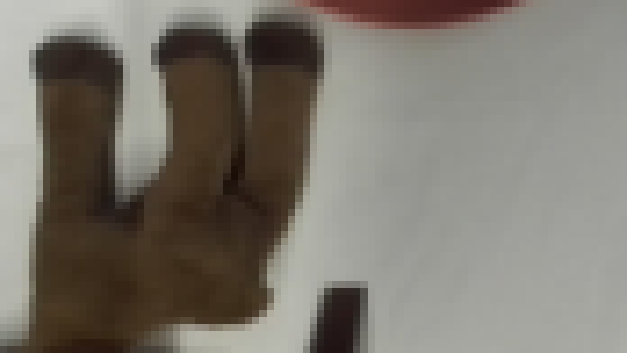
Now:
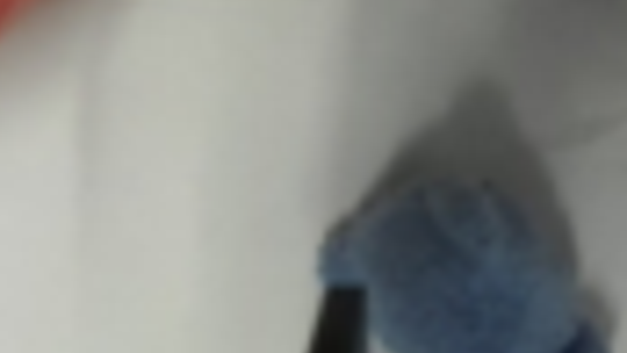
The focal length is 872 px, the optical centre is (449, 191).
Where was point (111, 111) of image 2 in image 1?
[588, 9]
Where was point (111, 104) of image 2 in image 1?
[589, 3]
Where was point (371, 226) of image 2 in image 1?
out of view
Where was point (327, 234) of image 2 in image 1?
out of view
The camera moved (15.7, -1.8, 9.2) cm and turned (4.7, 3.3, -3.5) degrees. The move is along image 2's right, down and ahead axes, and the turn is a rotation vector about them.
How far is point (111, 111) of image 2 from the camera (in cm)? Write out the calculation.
Match in image 1: (588, 9)
Lens distortion: small
Without the rotation = (588, 9) rotated by (-4.7, -3.3, 3.5) degrees = (544, 91)
Disparity in x = 544 - 111 = 433 px
Pixels from centre = 544 - 449 = 95 px
Depth = (focal length × move right - pixels from centre × move ahead) / disparity = (872 × 15.7 - 95 × 9.2) / 433 = (13690.4 - 874) / 433 = 12816.4 / 433 = 29.6 cm
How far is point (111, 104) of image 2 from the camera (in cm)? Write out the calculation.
Match in image 1: (589, 3)
Lens distortion: small
Without the rotation = (589, 3) rotated by (-4.7, -3.3, 3.5) degrees = (545, 85)
Disparity in x = 545 - 111 = 434 px
Pixels from centre = 545 - 449 = 96 px
Depth = (focal length × move right - pixels from centre × move ahead) / disparity = (872 × 15.7 - 96 × 9.2) / 434 = (13690.4 - 883.2) / 434 = 12807.2 / 434 = 29.5 cm
